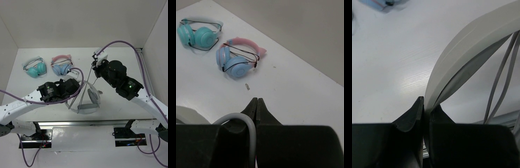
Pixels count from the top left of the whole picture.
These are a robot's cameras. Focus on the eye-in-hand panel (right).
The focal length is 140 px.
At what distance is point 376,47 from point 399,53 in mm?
76

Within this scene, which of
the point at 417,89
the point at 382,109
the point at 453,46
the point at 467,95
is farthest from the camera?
the point at 382,109

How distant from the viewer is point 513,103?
33.9 cm

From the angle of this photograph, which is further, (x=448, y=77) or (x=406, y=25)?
(x=406, y=25)

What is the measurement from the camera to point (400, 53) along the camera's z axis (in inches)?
15.38

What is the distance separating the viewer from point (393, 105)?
1.332 feet

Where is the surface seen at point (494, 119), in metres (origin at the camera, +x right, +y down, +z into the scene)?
(0.150, 0.090, 0.352)

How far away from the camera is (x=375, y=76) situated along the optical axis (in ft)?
1.35

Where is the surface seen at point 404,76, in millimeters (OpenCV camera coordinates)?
(-90, -22, 393)

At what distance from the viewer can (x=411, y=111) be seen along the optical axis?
0.10 m

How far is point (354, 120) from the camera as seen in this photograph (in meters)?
0.44

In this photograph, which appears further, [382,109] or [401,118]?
[382,109]

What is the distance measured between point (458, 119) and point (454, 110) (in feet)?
0.08

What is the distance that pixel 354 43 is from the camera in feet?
1.38

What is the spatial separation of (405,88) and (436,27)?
0.19 metres

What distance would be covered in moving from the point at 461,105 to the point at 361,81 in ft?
1.02

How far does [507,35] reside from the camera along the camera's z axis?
0.244ft
